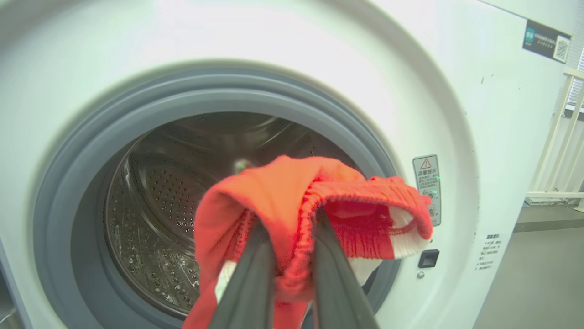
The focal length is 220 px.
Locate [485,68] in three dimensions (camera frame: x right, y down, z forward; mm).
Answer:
(147, -81, 162)

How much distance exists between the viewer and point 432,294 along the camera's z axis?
9.72 inches

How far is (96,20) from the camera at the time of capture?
12.4cm

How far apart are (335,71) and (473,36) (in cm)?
10.5

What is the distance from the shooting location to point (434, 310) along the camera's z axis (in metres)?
0.25

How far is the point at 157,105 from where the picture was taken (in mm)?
146

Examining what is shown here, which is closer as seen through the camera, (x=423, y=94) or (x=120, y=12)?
(x=120, y=12)

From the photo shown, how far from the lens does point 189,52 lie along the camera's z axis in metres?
0.14

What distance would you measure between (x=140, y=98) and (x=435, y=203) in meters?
0.26

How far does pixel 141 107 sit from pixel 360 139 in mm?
160

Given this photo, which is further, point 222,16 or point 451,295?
point 451,295

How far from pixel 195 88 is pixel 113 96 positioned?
54 millimetres

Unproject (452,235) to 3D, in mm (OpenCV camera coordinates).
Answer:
(164, 61, 223)

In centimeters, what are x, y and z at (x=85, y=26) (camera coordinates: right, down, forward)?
(-12.4, -8.9, 12.5)

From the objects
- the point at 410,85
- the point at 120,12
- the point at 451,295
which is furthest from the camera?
the point at 451,295

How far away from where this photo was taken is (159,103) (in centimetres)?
14.5

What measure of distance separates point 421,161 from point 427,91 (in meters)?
0.06

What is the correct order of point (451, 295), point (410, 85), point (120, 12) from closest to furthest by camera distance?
1. point (120, 12)
2. point (410, 85)
3. point (451, 295)

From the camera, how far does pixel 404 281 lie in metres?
0.24

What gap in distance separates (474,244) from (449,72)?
16.8 cm

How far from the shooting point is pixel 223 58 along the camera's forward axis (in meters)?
0.15

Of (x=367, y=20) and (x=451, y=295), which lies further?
(x=451, y=295)

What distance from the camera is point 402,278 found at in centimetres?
23.8
